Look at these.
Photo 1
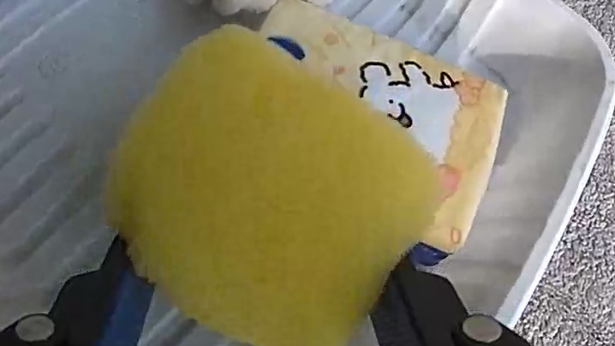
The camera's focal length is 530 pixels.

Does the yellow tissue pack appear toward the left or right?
right
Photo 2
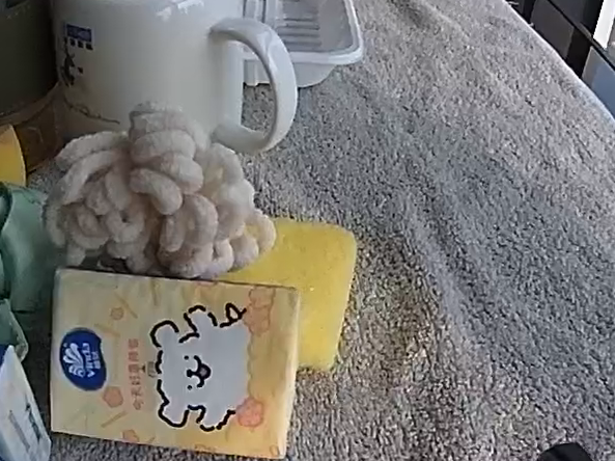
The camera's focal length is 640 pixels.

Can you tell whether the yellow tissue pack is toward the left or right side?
left
